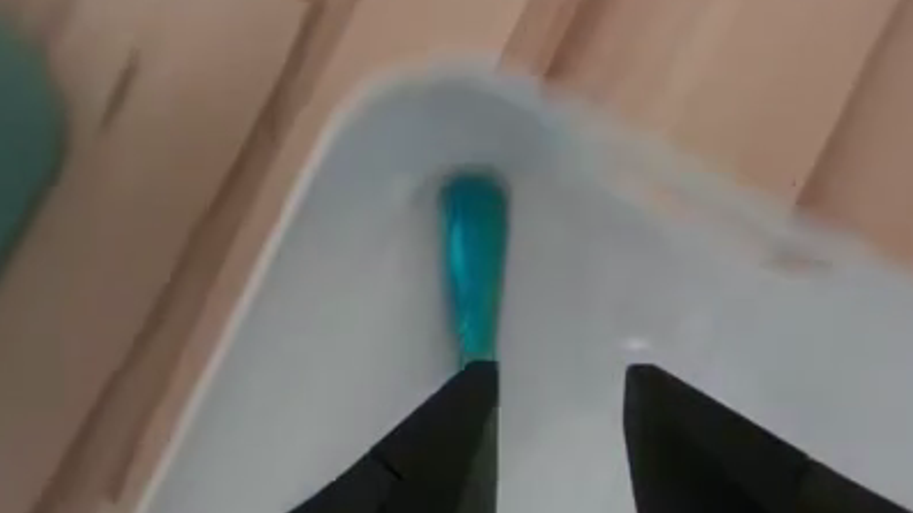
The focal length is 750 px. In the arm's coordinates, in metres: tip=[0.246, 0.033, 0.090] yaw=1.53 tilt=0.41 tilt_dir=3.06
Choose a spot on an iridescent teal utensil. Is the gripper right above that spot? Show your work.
Iridescent teal utensil: at (472, 284)
Spot straight below the gripper: (538, 364)
Error right in the image ≈ -0.019 m
Error up in the image ≈ 0.022 m
Image right, in the arm's axes = (cos(yaw), sin(yaw)) = (cos(1.53), sin(1.53)) = (0.041, 0.999)
Image up, in the arm's axes = (-sin(yaw), cos(yaw)) = (-0.999, 0.041)
Move = error right × image right + error up × image up = -0.019 × (0.041, 0.999) + 0.022 × (-0.999, 0.041) = (-0.023, -0.018) m
New position = tip + move = (0.246, 0.033) + (-0.023, -0.018) = (0.223, 0.015) m
Length of the move = √((-0.023)² + (-0.018)²) = 0.029 m
Lined up (within 0.02 m)? 0.029 ≥ 0.02, so no
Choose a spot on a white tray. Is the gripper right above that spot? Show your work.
White tray: at (845, 350)
Spot straight below the gripper: (538, 364)
Error right in the image ≈ 0.088 m
Error up in the image ≈ 0.004 m
Image right, in the arm's axes = (cos(yaw), sin(yaw)) = (cos(1.53), sin(1.53)) = (0.041, 0.999)
Image up, in the arm's axes = (-sin(yaw), cos(yaw)) = (-0.999, 0.041)
Move = error right × image right + error up × image up = 0.088 × (0.041, 0.999) + 0.004 × (-0.999, 0.041) = (0.000, 0.088) m
New position = tip + move = (0.246, 0.033) + (0.000, 0.088) = (0.246, 0.121) m
Length of the move = √(0.000² + 0.088²) = 0.088 m
Lined up (within 0.02 m)? 0.088 ≥ 0.02, so no
